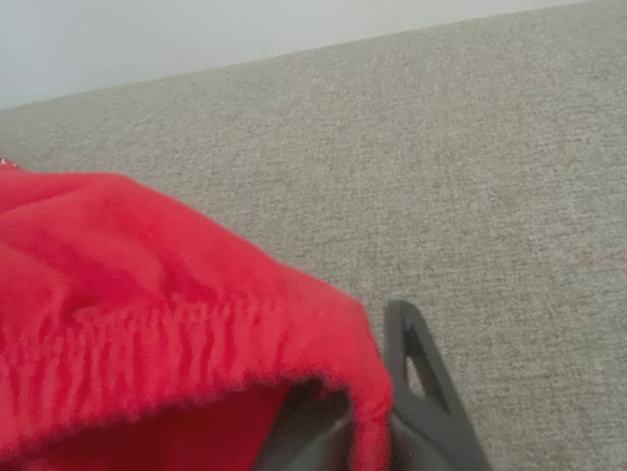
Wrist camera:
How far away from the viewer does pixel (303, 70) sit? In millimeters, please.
310 millimeters.

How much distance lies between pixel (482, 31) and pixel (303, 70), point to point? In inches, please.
3.5 inches.

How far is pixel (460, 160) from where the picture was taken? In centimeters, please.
20.5 centimeters.

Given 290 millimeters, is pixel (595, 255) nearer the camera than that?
Yes.

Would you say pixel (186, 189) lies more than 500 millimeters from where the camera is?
No.

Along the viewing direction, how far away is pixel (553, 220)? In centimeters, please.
16.9 centimeters.

